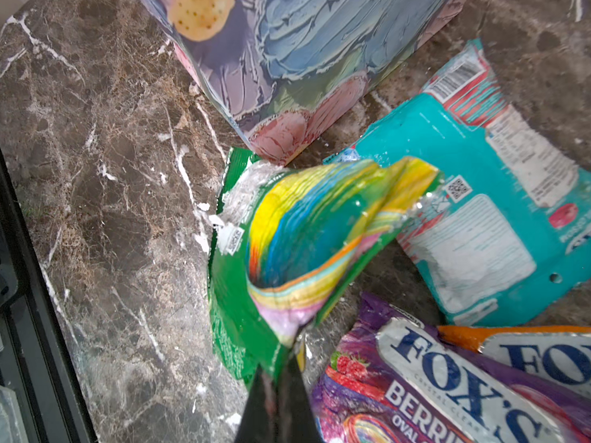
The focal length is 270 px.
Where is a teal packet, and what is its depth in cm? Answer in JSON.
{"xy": [525, 223], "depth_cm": 16.5}
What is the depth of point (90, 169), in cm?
29.0
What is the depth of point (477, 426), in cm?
14.6
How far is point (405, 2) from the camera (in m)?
0.168
